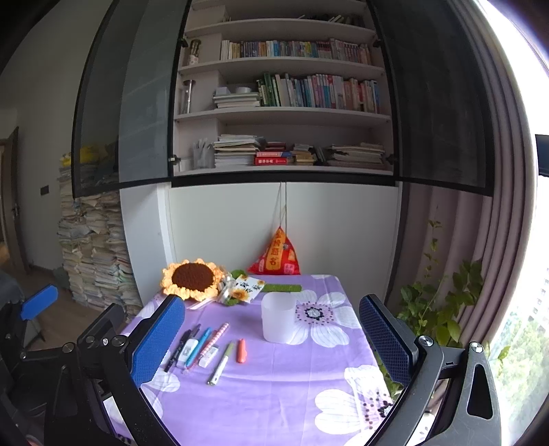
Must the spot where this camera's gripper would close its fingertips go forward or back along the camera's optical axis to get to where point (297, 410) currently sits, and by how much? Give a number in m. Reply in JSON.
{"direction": "forward", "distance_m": 0.121}

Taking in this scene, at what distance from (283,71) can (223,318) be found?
1089 mm

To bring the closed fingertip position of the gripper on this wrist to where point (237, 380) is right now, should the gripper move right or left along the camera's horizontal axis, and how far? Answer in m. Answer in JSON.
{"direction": "left", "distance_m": 0.064}

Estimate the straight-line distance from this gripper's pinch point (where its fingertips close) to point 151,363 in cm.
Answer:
8.4

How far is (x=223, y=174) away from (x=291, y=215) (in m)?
0.34

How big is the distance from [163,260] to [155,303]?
389 mm

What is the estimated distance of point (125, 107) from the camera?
541mm

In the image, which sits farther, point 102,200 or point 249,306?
point 102,200

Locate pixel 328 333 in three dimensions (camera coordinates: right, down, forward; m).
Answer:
(0.129, 0.227, 0.436)

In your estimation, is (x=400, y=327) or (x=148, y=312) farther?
(x=148, y=312)

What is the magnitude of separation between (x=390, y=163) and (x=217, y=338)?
3.210ft

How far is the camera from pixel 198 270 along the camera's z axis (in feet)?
1.93

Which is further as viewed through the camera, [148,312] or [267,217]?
[267,217]

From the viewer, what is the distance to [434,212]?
0.67 meters

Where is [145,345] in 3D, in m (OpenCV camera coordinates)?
(-0.052, 0.046, 0.067)

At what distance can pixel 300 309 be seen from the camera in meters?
0.53

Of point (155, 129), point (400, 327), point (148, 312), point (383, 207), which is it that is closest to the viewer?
point (400, 327)

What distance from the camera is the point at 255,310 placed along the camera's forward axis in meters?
0.53

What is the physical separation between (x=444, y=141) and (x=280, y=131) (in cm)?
82.8

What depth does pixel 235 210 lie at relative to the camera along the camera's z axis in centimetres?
86.9

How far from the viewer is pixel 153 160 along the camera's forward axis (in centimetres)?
73.8

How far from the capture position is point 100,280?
3.397ft

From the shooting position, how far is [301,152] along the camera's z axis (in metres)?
0.92

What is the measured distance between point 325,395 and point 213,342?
0.25 meters

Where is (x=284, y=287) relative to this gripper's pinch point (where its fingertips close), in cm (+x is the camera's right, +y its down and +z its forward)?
(3.6, 12.2, 48.9)

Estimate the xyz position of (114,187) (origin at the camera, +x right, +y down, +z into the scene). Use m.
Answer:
(-0.486, -0.143, 0.504)

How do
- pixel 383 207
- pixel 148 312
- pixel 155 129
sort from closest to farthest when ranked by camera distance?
pixel 148 312 → pixel 155 129 → pixel 383 207
